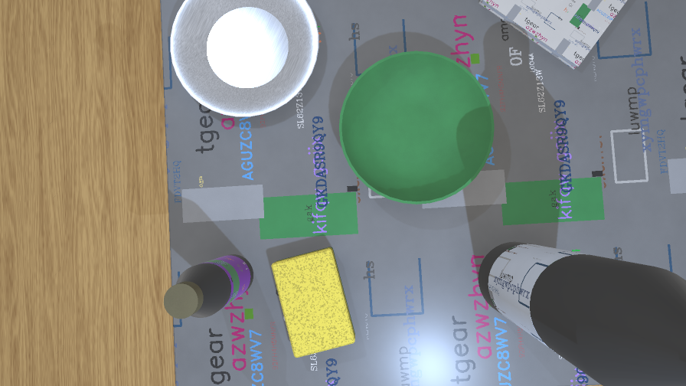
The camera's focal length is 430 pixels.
How far off is the sponge at <313, 302> from whoever took this picture? 0.493m.
how far away is the bottle at <208, 287> from the bowl at <416, 127> 0.298m.
Based on this photo, what's the distance between the spot at pixel <610, 255> and the spot at pixel <290, 230>? 0.382m.
